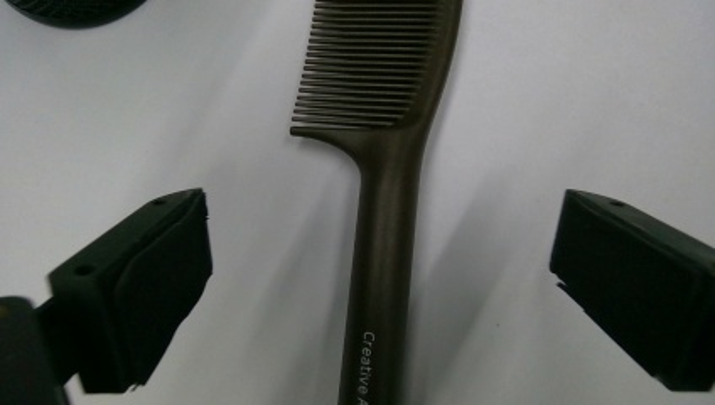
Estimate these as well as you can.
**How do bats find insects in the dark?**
Many bats use echolocation, listening for the echoes of their calls.

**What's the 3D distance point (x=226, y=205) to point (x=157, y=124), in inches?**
1.6

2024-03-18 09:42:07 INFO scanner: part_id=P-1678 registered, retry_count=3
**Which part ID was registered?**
P-1678

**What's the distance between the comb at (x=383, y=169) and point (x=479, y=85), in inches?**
1.9

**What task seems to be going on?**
The open gripper seems to be lining up to pick up the comb.

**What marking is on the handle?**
Light lettering starting with "Creative"

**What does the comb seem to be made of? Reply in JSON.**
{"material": "plastic"}

